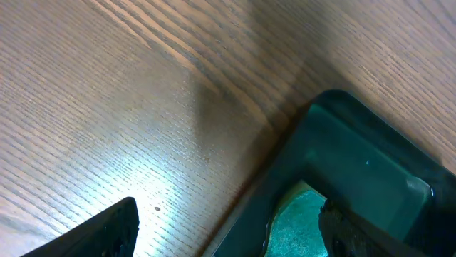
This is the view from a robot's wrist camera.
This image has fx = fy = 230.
> I need the approach-axis distance from the fingertips to the sponge tray at (x=370, y=171). I need it in millimetres. Return JSON.
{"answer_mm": 121}
> Should the TCP slide left or right to align with the sponge tray at (x=370, y=171)? Return JSON.
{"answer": "right"}
